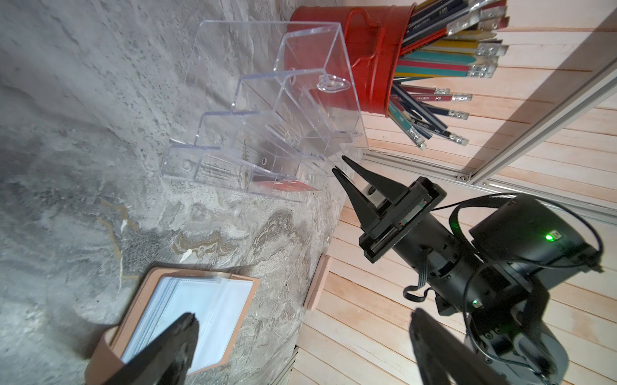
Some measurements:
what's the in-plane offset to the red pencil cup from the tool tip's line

Right by 6.5cm; up by 12.9cm.

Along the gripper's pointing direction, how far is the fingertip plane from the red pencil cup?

16.8cm.

